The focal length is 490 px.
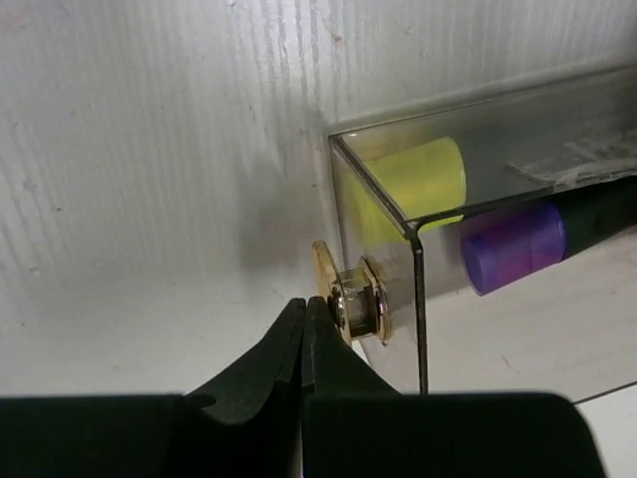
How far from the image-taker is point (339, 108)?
14.4 centimetres

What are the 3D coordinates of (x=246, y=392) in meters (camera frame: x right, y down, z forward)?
(-0.012, 0.025, 0.078)

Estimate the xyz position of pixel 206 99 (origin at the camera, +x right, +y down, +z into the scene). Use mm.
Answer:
(-30, -38, 132)

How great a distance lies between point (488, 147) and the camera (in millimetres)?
142

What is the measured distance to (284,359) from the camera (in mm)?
94

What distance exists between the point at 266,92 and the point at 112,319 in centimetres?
8.7

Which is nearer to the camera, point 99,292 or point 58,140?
point 58,140

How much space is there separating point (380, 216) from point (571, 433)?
0.092 m

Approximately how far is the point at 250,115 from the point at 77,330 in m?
0.088

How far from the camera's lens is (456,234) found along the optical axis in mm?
173

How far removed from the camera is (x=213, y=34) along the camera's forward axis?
0.125m

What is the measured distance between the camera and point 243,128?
139 mm

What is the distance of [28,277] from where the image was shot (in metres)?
0.142

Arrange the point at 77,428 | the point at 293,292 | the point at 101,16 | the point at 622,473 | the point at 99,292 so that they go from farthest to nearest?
1. the point at 622,473
2. the point at 293,292
3. the point at 99,292
4. the point at 101,16
5. the point at 77,428

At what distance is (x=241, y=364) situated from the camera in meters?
0.093

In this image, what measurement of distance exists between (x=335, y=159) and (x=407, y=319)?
0.055m

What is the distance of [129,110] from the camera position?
0.128 m

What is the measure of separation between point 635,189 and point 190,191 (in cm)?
14.6

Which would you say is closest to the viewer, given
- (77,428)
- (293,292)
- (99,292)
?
(77,428)

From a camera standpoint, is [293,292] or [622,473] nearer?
[293,292]

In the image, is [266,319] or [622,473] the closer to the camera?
[266,319]

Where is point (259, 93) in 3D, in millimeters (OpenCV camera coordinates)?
(-17, -40, 136)
